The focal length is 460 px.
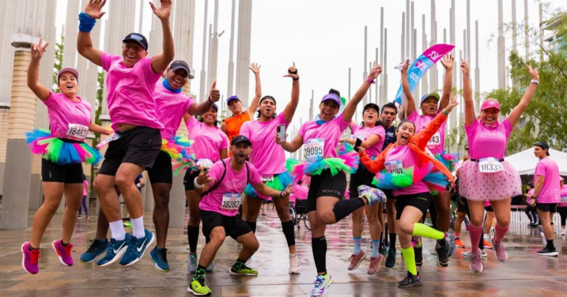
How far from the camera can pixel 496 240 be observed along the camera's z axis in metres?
6.00

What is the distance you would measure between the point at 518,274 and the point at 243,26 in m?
16.1

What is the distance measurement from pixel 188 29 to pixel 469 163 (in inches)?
450

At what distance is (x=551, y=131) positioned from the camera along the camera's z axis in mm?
22297

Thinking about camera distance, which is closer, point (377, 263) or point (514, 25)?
point (377, 263)

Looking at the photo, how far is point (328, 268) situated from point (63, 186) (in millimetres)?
3252

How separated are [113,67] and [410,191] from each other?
3323mm

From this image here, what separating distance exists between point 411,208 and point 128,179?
287cm

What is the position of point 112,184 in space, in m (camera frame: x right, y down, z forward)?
(-1.67, 0.35, 4.49)

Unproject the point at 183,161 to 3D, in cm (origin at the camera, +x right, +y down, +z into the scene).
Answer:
(-111, 15, 514)

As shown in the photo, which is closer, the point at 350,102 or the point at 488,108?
the point at 350,102

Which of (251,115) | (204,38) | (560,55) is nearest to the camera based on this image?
(251,115)

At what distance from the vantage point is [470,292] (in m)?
4.36

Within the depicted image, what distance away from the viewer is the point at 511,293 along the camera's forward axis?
4.38 metres

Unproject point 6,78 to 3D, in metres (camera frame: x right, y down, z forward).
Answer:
(-10.27, -2.60, 17.08)

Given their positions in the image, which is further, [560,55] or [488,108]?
[560,55]

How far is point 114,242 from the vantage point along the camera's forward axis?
178 inches

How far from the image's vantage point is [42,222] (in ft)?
15.7

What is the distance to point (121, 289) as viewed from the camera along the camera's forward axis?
424 centimetres

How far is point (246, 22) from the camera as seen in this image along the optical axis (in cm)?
1955

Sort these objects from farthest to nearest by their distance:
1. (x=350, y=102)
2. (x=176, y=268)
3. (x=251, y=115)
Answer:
(x=251, y=115), (x=176, y=268), (x=350, y=102)

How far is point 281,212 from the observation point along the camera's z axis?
5605mm

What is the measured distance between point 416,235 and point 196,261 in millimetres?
2608
